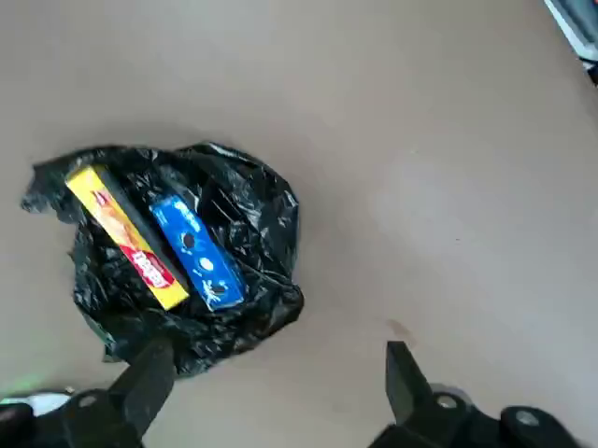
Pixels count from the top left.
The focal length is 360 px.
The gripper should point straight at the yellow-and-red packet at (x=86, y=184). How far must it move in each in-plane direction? 24.5 cm to the left, then 6.9 cm up
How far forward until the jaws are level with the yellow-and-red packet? 26.8 cm
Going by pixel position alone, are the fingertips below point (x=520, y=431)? no
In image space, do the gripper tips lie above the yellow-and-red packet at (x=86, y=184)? no
